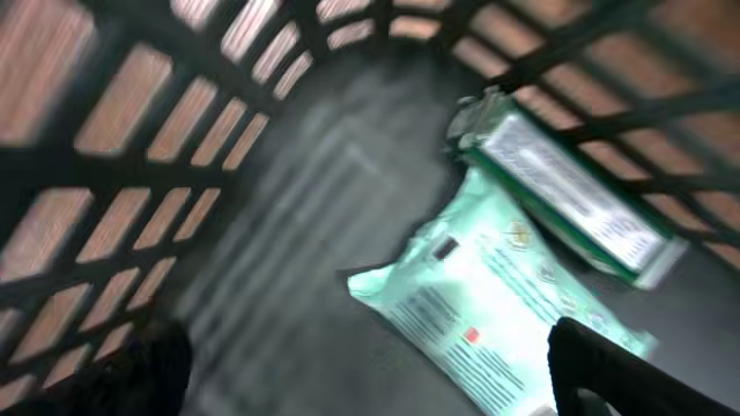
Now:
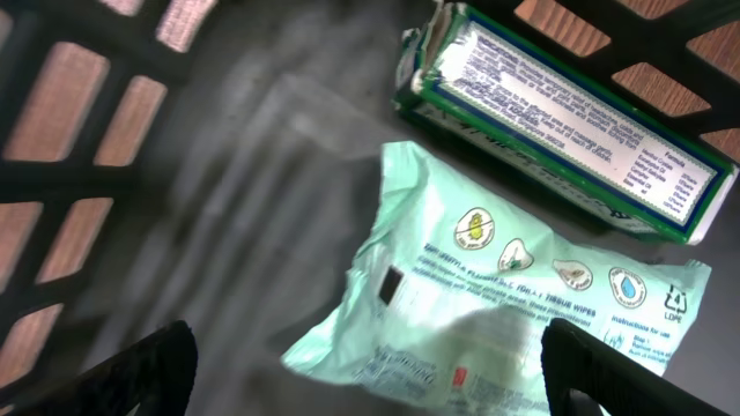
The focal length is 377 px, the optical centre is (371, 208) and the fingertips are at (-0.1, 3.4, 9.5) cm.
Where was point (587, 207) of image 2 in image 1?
[574, 247]
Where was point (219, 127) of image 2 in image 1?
[295, 147]
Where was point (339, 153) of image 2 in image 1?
[380, 174]
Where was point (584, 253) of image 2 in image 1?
[573, 283]
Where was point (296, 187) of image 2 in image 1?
[345, 195]
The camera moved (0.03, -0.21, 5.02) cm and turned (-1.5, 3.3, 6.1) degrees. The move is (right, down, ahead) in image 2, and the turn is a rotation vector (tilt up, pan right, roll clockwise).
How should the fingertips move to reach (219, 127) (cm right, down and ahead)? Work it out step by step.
Match in image 1: (295, 147)
Lens distortion: small
Without the rotation = (295, 147) rotated by (1.5, -3.3, -6.1) degrees = (265, 146)
Shift in x = 265 − 219 = 46 px
Pixels from centre = 265 − 371 = -106 px
Depth = (focal length × move right − pixels from centre × move ahead) / shift = (377 × 0.03 − (-106) × 5.02) / 46 = (11.31 − (-532.12)) / 46 = 543.43 / 46 = 11.8 cm
Right of the camera = (x − centre x) × depth / focal length = (219 − 371) × 11.8 / 377 = -4.8 cm
Down from the camera = (y − centre y) × depth / focal length = (127 − 208) × 11.8 / 377 = -2.5 cm
Offset = (right, down, depth) − fingertips = (-4.8, -2.5, 11.8) − (-0.1, 3.4, 9.5) = (-4.7, -5.9, 2.3) cm
Would closing now pinch that exact spot? no
